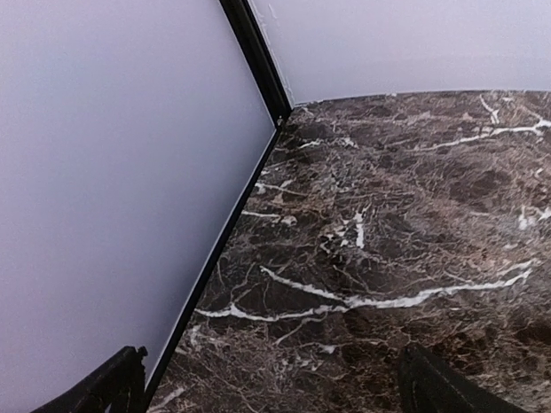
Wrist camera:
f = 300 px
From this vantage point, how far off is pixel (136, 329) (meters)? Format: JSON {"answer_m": 0.256}
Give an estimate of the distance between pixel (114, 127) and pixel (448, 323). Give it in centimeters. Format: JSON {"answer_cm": 31.3}
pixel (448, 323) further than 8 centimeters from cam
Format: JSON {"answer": true}
